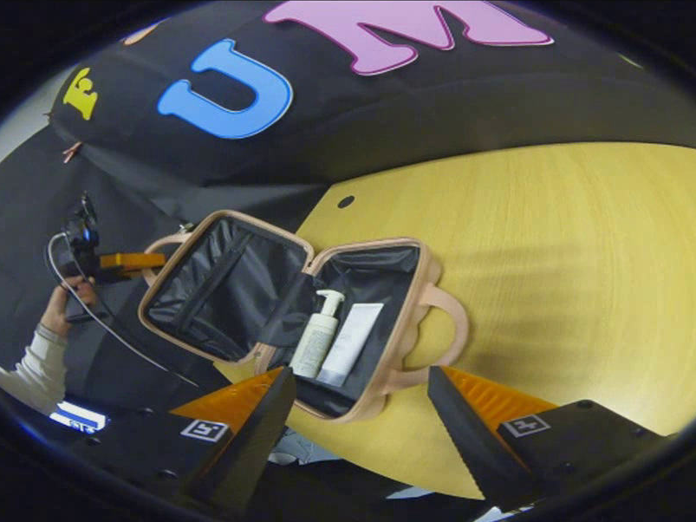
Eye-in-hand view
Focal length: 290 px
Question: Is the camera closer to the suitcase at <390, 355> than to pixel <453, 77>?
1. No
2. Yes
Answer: 2.

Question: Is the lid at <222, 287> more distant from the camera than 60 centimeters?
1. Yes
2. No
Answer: 2.

